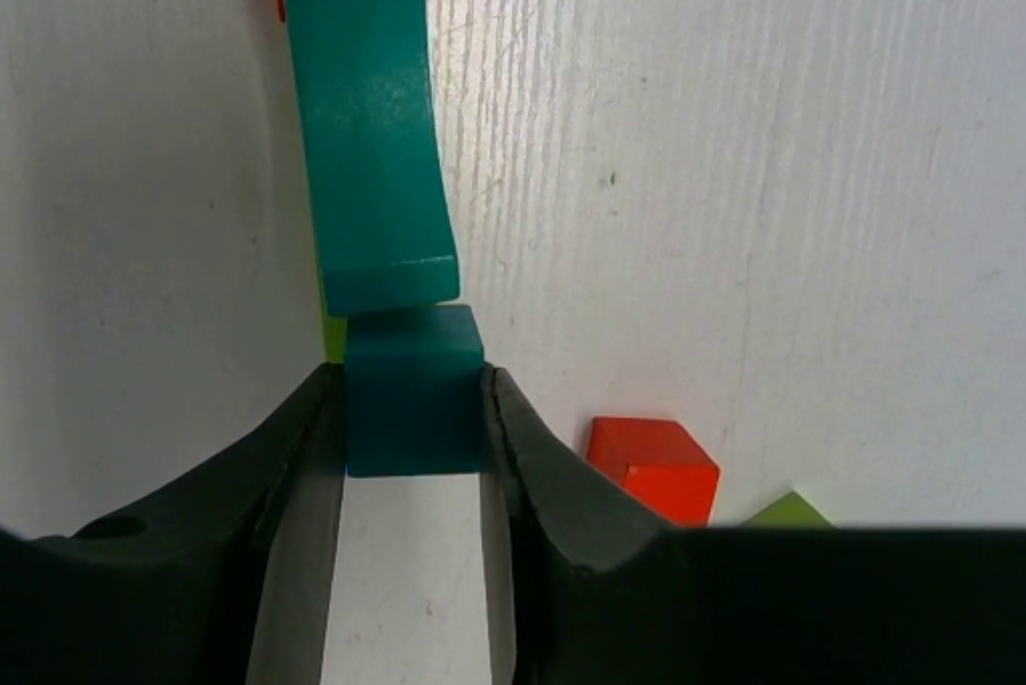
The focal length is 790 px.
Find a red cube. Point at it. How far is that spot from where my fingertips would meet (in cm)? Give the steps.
Where the fingertips would meet: at (414, 387), depth ≈ 14.9 cm
Red cube: at (655, 467), depth ≈ 19.0 cm
Forward = object depth - fingertip depth = 19.0 - 14.9 = 4.1 cm
Right of the fingertips ≈ 5.6 cm
Down from the fingertips ≈ 2.4 cm
Distance = √(forward² + right² + down²) = √(4.1² + 5.6² + 2.4²) = 7.3 cm
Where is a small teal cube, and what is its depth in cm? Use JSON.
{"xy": [412, 388], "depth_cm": 14.0}
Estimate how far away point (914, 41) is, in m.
0.192
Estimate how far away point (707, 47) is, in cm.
18.5
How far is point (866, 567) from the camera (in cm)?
3.3
